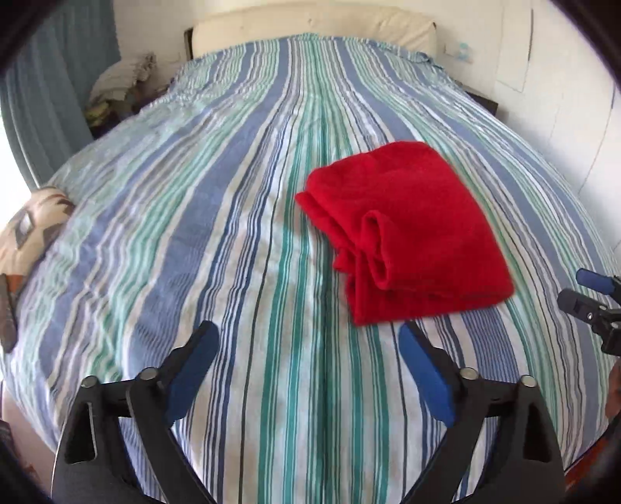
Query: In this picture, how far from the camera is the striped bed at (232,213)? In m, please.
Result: 0.283 metres
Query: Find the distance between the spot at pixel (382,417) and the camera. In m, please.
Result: 0.143 metres
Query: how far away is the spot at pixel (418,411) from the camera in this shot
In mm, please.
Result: 141 millimetres
